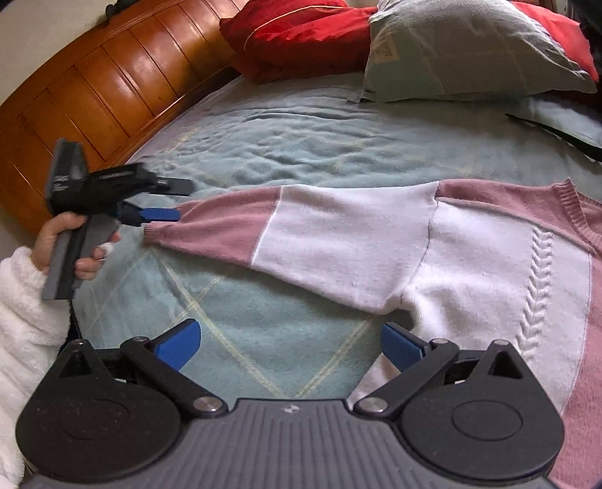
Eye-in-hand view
farther item, the spot at pixel 201,224 vs the spot at pixel 392,346: spot at pixel 201,224
sensor-to-spot at pixel 389,367 distance (mm): 173
viewer distance to the spot at pixel 421,310 (mm): 176
depth separation the spot at pixel 184,276 to the spot at pixel 177,70 (mm): 516
dist the spot at pixel 368,99 to the spot at pixel 177,70 (mm): 824
depth of the spot at pixel 368,99 (mm): 449
